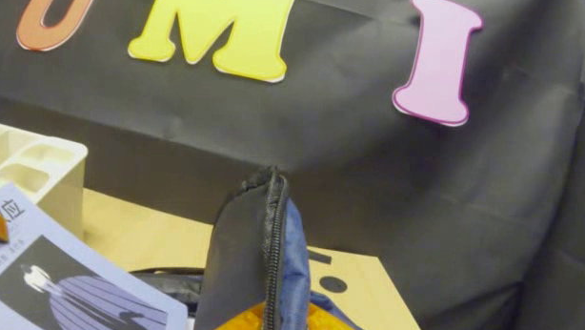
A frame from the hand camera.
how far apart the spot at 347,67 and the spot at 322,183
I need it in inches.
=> 10.4
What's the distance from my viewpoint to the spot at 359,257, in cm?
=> 67.2
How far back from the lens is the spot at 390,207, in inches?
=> 25.0
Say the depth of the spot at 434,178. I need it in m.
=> 0.605
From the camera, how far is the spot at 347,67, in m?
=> 0.572
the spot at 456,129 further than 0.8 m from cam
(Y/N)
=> N.
